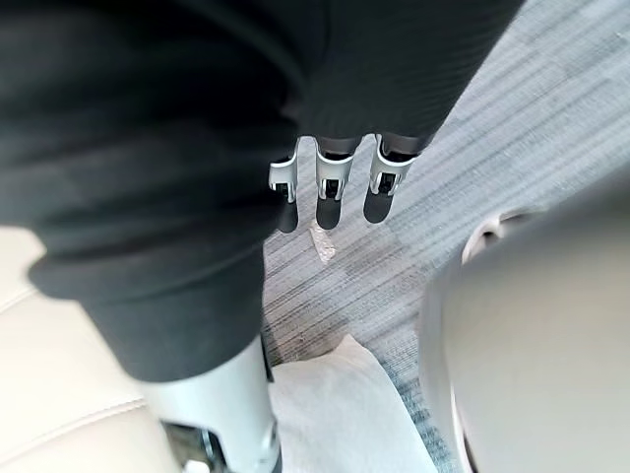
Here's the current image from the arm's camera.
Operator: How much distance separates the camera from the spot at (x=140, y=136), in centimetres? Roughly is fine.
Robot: roughly 4 centimetres
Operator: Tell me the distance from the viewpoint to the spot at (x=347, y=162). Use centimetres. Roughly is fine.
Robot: roughly 15 centimetres
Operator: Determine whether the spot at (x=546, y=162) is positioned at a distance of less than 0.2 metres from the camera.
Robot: no
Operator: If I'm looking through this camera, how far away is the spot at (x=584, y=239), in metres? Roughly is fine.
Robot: roughly 0.06 metres
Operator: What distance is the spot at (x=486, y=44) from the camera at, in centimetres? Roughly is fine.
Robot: roughly 6 centimetres
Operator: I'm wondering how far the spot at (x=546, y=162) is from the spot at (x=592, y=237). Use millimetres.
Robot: roughly 641 millimetres
